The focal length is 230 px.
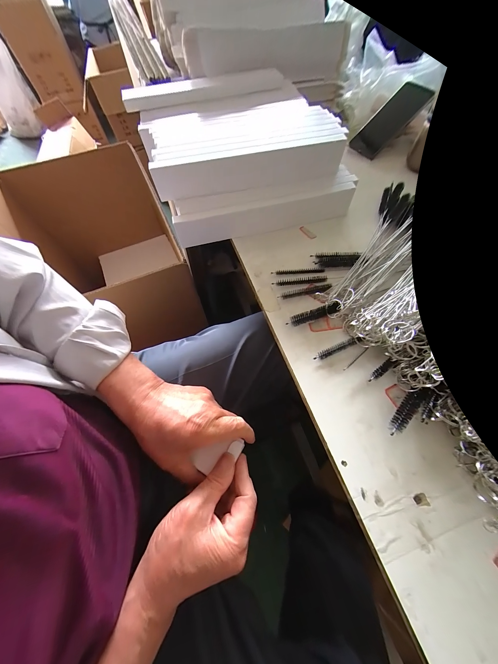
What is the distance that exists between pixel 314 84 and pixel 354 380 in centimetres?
61.5

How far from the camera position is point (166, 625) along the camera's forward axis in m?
0.19

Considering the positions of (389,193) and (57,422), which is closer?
(57,422)

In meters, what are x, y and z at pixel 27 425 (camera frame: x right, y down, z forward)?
(-0.165, 0.070, 0.169)

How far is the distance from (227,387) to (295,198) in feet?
1.07

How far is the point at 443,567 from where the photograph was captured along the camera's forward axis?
0.659ft

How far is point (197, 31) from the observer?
0.43 m

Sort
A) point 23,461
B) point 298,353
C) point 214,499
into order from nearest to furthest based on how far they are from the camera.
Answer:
point 23,461 < point 214,499 < point 298,353

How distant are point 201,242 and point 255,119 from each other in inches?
10.71

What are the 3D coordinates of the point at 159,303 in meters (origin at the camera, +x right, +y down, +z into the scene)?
(-0.219, -0.069, 0.557)

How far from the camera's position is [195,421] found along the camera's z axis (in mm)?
236

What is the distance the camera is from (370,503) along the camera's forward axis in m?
0.23

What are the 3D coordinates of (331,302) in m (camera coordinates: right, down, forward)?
(0.115, -0.041, 0.317)

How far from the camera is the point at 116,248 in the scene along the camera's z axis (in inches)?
39.31

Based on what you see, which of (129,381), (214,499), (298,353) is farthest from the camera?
(298,353)

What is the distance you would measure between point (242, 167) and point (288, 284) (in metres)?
0.20

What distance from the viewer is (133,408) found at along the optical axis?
0.25 meters

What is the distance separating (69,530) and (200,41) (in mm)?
750

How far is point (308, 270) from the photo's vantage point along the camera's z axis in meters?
0.36

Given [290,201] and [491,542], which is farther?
[290,201]

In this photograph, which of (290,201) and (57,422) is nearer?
(57,422)

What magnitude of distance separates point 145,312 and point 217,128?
41.2cm

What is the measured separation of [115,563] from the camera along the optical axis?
7.53 inches
